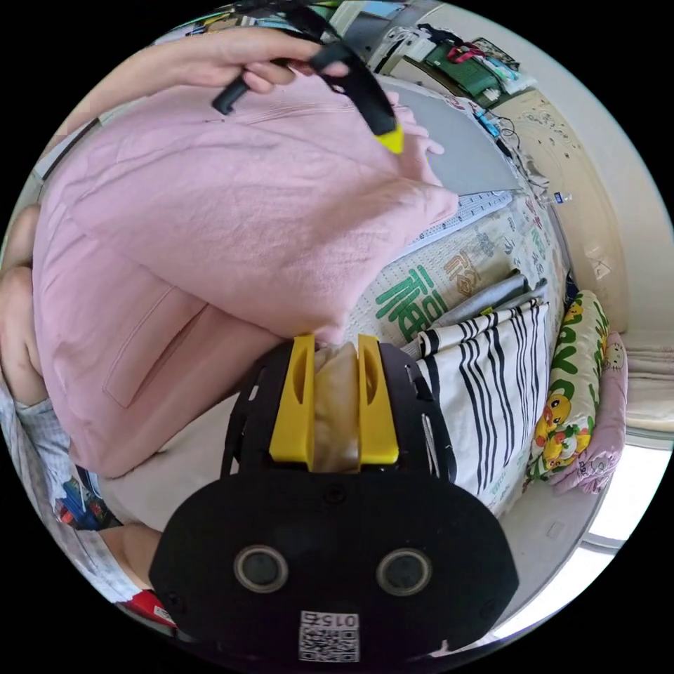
Does the spot at pixel [209, 291] or the spot at pixel [421, 268] sit farther from the camera? -> The spot at pixel [421, 268]
From the camera, how far is the spot at pixel [186, 229]? No need to be exact. -> 163 mm
Estimate the camera's range to the spot at pixel [477, 388]. No need to be exact. -> 291 mm
Checking: how far is the spot at pixel [246, 193] from my camera right now? No need to be exact. -> 185 mm
Looking at this photo, what's the depth of the spot at pixel [438, 338]? No need to be exact. -> 269 mm
